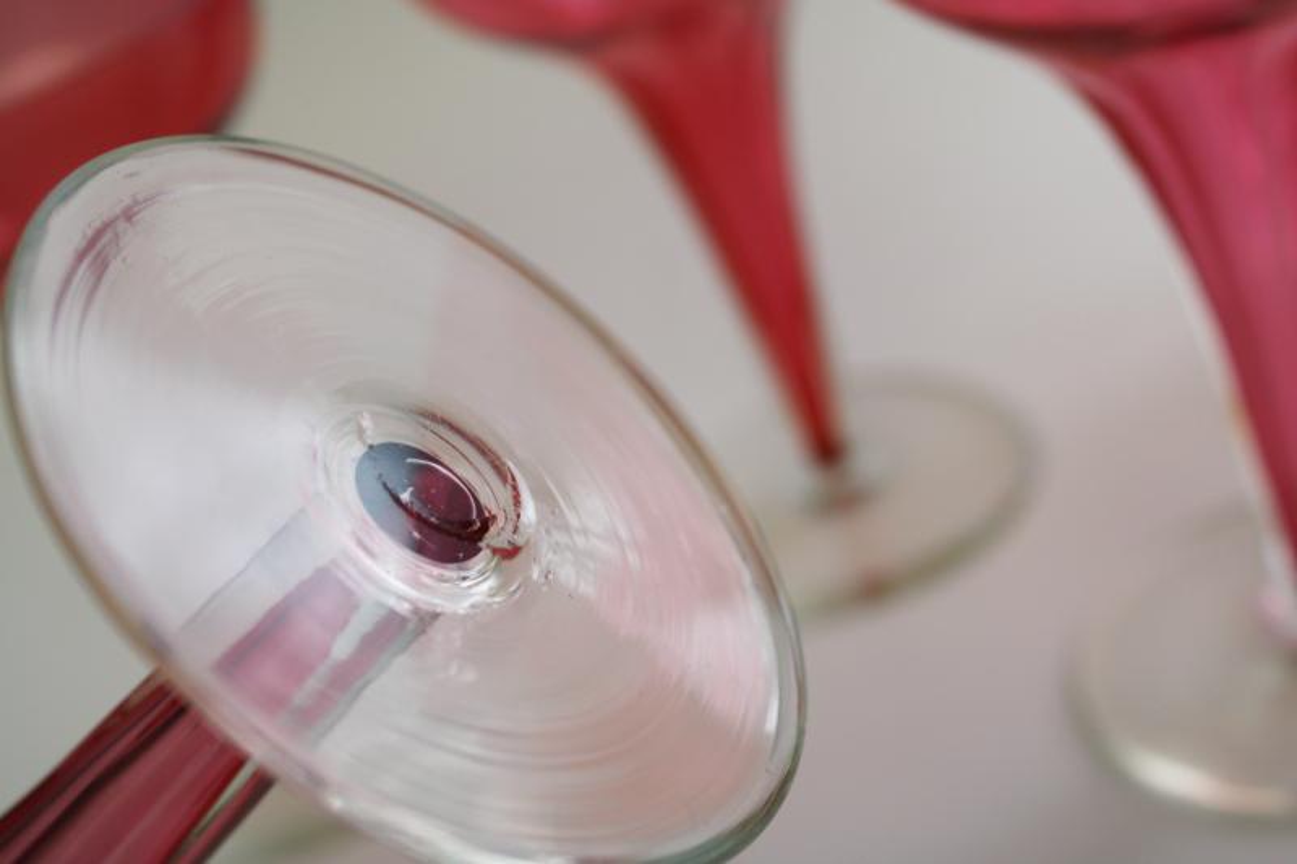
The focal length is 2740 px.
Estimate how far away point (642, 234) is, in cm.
64.4
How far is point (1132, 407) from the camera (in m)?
0.51
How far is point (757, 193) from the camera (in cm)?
52.9
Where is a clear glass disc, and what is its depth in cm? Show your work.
Position in the image: (886, 488)
Edge pixels: (766, 534), (1028, 440)
Size in pixels = sqrt((1028 - 766)^2 + (534 - 440)^2) = 278 px
Actual size: about 5.5 cm
Distance = focal length * actual size / size in pixels = 2740 * 5.5 / 278 = 54.2 cm
